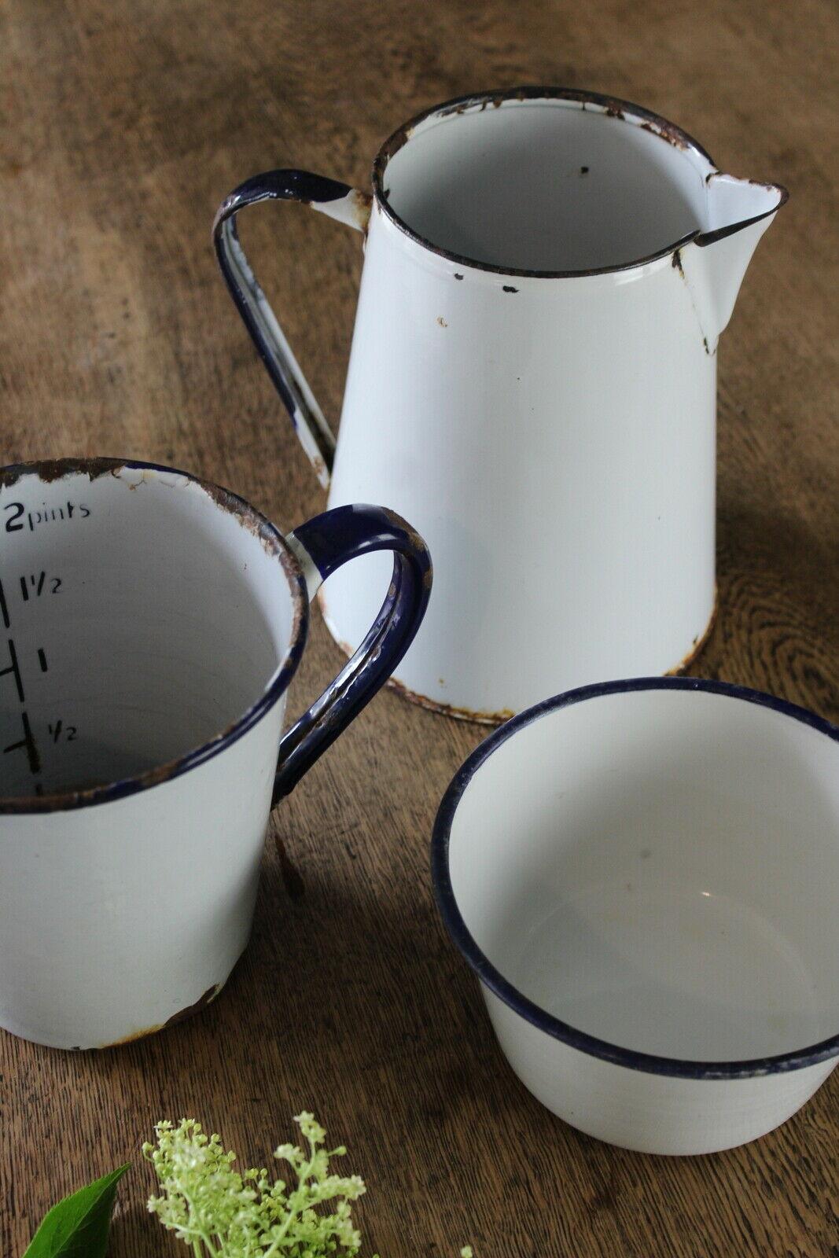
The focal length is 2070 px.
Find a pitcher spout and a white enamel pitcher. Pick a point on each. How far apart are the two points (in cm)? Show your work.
Pitcher spout: pixel (726, 245), depth ≈ 68.9 cm
White enamel pitcher: pixel (528, 384), depth ≈ 68.5 cm
Gap across the image ≈ 8.1 cm
Depth gap = 68.9 − 68.5 = 0.4 cm
Distance = √(gap across the image² + depth gap²) = √(8.1² + 0.4²) = 8.1 cm
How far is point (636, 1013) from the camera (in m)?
0.692
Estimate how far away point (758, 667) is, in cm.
78.9
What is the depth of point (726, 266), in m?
0.695
